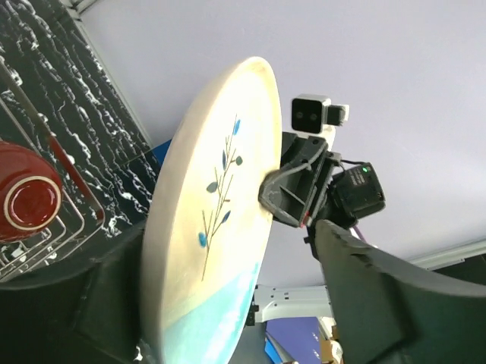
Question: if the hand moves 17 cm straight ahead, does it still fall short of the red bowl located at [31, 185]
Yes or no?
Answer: no

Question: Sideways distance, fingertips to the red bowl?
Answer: left 22.3 cm

